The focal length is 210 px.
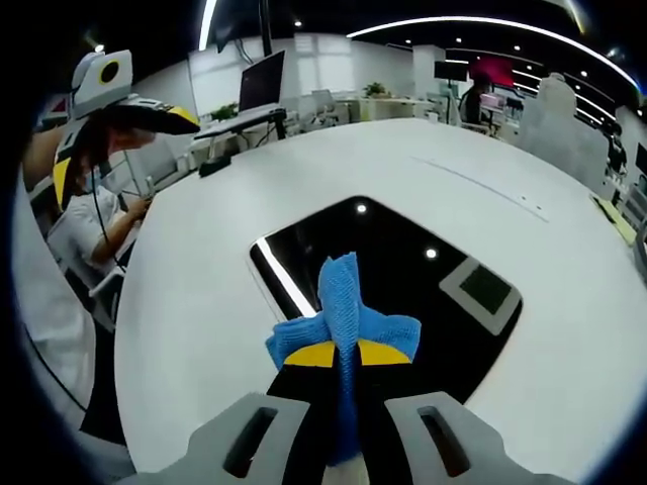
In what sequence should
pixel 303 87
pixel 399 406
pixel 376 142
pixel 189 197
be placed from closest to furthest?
1. pixel 399 406
2. pixel 189 197
3. pixel 376 142
4. pixel 303 87

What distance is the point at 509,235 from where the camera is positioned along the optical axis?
0.19 meters

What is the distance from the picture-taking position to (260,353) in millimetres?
131

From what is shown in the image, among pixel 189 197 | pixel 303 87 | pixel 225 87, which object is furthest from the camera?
pixel 303 87

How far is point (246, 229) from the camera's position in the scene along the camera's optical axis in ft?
0.82

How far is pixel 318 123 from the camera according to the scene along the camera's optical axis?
3798 mm

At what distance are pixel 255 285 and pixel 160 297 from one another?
0.12m

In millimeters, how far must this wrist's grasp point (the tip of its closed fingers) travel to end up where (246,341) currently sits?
80

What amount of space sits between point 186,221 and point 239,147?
3.13 meters

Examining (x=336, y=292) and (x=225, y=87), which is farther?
(x=225, y=87)

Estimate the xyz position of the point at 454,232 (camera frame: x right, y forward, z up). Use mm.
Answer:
(128, 207, 16)

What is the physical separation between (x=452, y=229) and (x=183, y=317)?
28.9 centimetres

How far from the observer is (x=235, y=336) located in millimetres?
141

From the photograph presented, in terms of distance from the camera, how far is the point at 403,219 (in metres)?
0.22

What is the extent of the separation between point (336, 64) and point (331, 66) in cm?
15.1

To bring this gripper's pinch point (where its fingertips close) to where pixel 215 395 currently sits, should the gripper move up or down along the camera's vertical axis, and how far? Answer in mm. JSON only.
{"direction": "down", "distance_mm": 47}

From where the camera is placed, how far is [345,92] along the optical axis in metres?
4.08

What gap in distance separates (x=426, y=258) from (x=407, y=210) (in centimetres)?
8.6

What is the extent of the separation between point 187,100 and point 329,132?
4.43 m

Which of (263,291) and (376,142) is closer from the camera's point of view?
(263,291)

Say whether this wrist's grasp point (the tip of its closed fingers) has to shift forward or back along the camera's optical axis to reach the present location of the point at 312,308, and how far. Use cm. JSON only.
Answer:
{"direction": "forward", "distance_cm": 2.5}

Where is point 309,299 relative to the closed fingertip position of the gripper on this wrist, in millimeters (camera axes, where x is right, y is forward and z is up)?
(-32, 32, 16)

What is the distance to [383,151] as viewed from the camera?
436mm

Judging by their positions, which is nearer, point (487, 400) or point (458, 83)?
point (487, 400)

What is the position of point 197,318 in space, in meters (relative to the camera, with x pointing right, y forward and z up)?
(-0.123, 0.153, -0.063)

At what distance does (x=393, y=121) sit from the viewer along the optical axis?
2.613 feet

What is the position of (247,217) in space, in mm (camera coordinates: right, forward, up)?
(-121, 270, 41)
